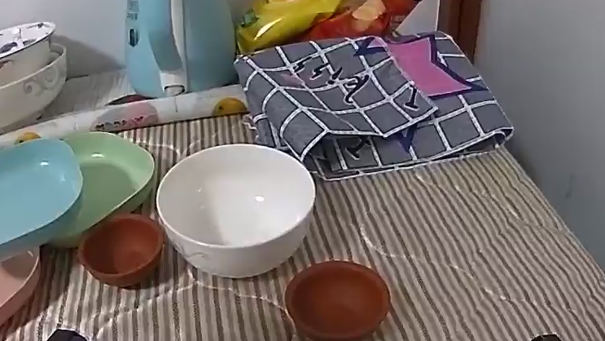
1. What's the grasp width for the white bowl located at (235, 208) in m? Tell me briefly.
Maybe 0.119 m.
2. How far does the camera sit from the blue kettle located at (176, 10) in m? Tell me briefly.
0.533 m, roughly.
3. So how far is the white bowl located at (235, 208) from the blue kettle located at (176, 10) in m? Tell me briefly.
Around 0.260 m.
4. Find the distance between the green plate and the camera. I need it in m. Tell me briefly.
That's 0.504 m.
